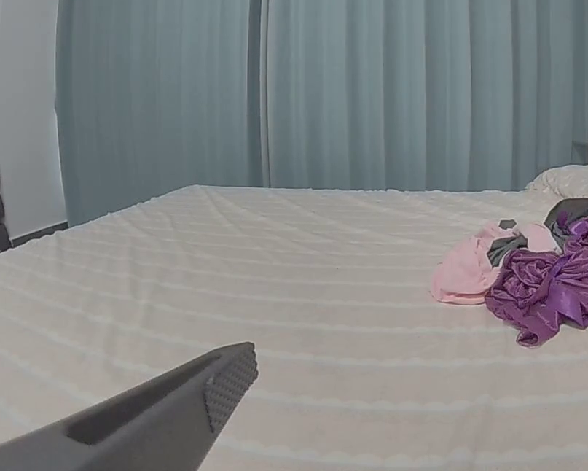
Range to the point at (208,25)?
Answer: 1.88 metres
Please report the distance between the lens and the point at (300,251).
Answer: 0.91 metres
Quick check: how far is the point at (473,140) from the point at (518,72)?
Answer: 0.41 metres
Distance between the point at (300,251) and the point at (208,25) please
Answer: 1.56 metres
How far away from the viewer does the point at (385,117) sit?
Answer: 1.70 metres
